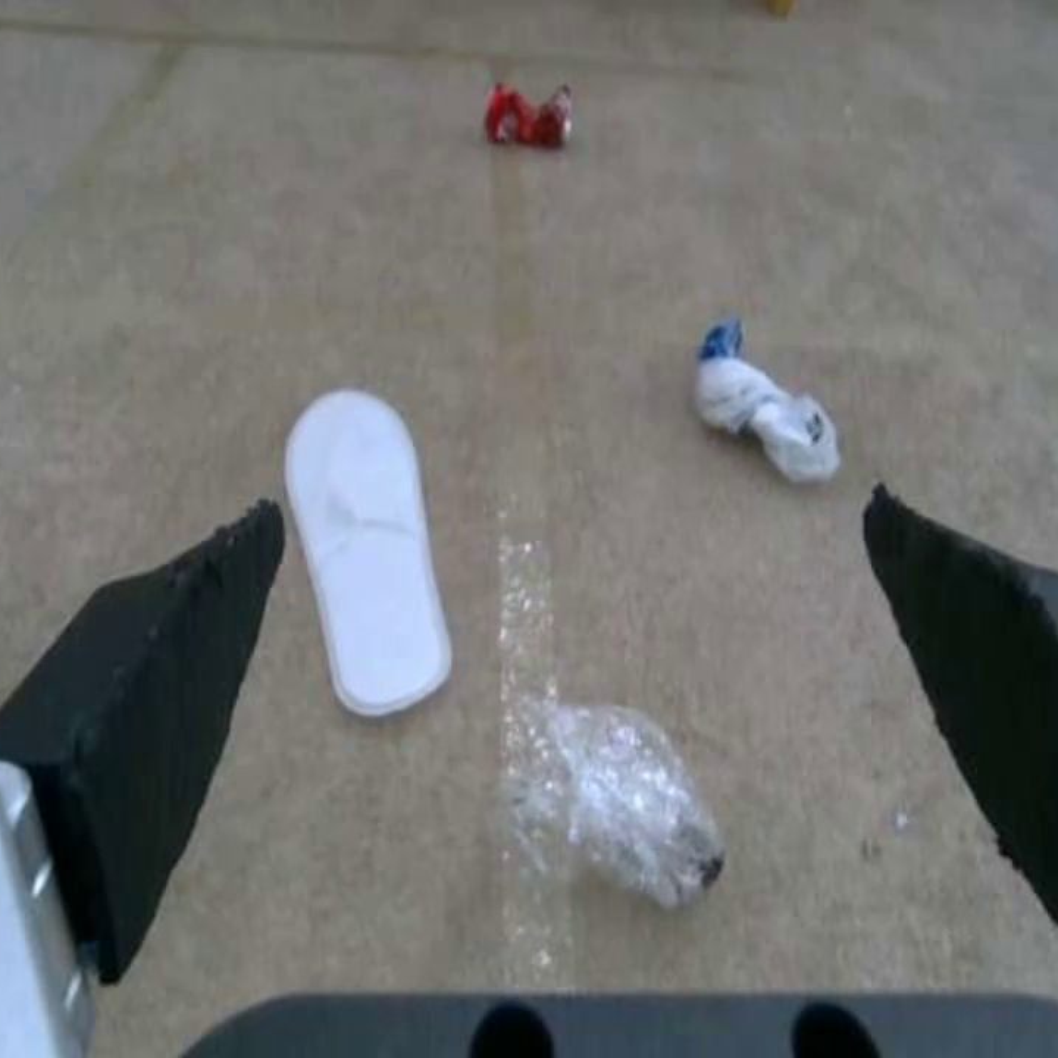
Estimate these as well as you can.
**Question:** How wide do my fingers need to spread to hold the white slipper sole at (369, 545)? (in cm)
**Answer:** 9.8 centimetres

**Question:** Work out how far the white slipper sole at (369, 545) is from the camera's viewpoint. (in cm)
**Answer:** 57.4 centimetres

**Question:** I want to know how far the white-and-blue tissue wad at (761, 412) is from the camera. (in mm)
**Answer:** 644 millimetres

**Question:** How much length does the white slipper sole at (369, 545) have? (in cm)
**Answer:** 27.7 centimetres

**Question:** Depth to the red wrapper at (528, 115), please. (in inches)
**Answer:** 39.3 inches

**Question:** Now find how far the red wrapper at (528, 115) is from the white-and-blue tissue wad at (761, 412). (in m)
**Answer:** 0.545 metres

